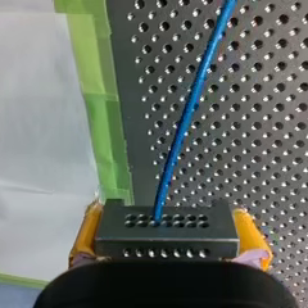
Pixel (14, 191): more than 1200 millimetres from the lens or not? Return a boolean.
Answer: false
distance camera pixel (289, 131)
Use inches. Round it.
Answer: 15 inches
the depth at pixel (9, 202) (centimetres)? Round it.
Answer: 57 centimetres
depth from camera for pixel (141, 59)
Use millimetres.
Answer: 374 millimetres
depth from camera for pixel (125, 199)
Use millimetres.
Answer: 487 millimetres
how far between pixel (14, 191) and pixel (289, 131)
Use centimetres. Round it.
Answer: 38 centimetres
